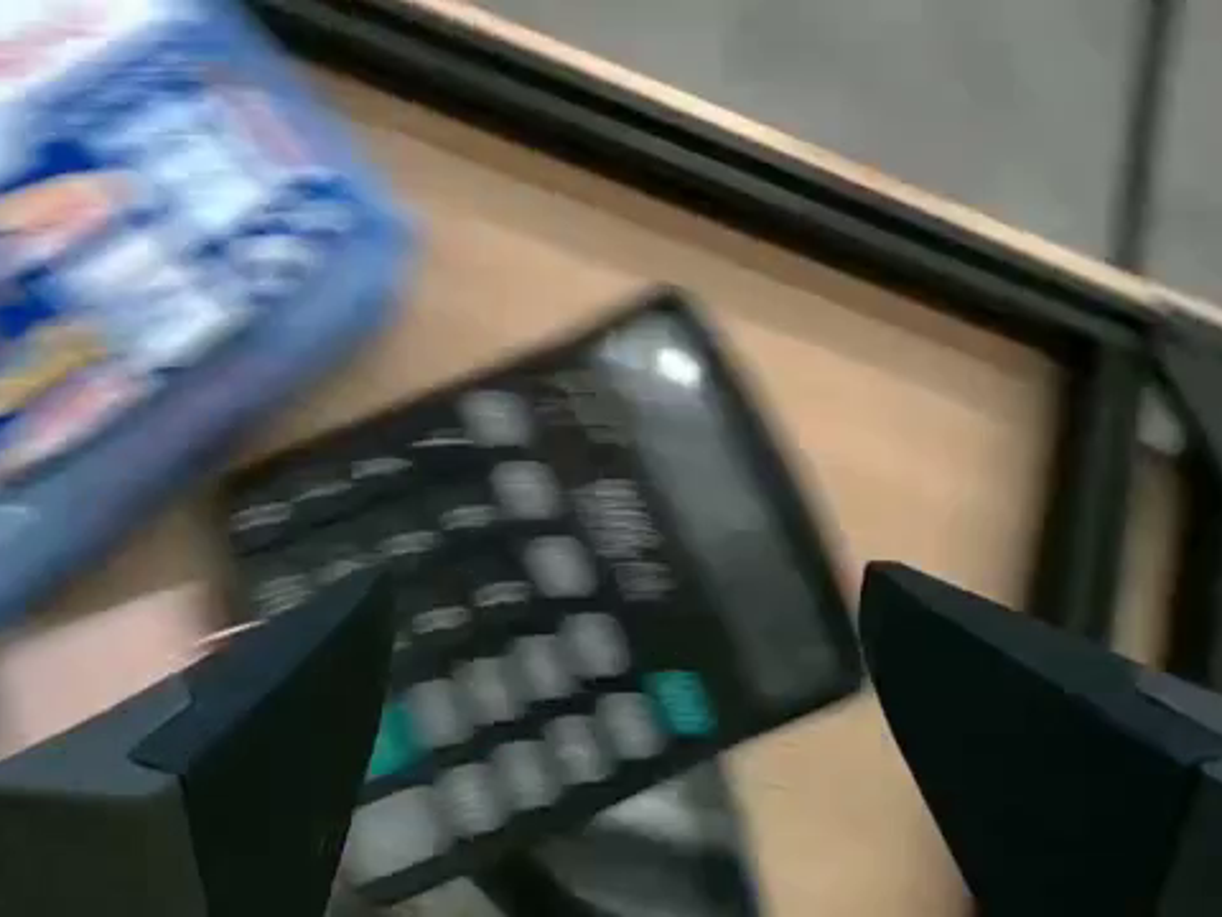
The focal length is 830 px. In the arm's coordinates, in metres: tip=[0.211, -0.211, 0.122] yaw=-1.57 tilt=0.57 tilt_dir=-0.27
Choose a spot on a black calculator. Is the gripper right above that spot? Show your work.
Black calculator: pixel (556, 587)
Where the gripper would land: (525, 611)
Offset right in the image ~ 0.008 m
Offset up in the image ~ 0.006 m
Image right, in the arm's axes = (cos(yaw), sin(yaw)) = (cos(-1.57), sin(-1.57)) = (0.001, -1.000)
Image up, in the arm's axes = (-sin(yaw), cos(yaw)) = (1.000, 0.001)
Move = offset right * image right + offset up * image up = 0.008 * (0.001, -1.000) + 0.006 * (1.000, 0.001) = (0.006, -0.008) m
Goal = tip + move = (0.211, -0.211) + (0.006, -0.008) = (0.217, -0.219) m
Length of the move = sqrt(0.006**2 + (-0.008)**2) = 0.010 m
Lined up (within 0.02 m)? 0.010 < 0.02, so yes
